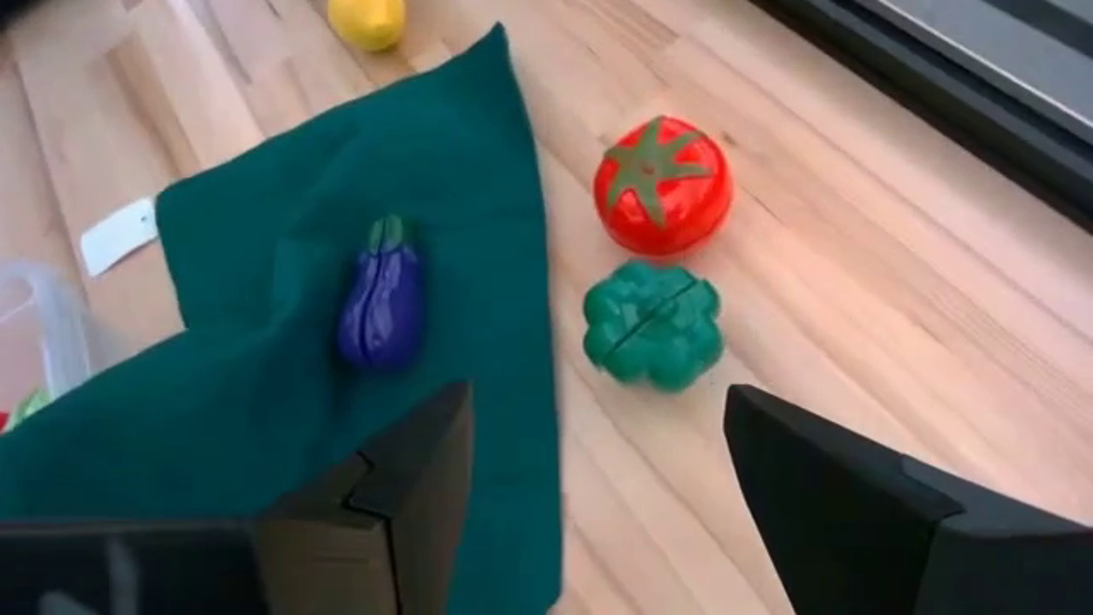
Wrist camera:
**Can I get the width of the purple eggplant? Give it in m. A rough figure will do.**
0.03 m.

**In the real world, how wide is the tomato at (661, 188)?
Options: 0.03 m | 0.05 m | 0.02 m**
0.05 m

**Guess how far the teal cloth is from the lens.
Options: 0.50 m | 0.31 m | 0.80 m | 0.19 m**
0.19 m

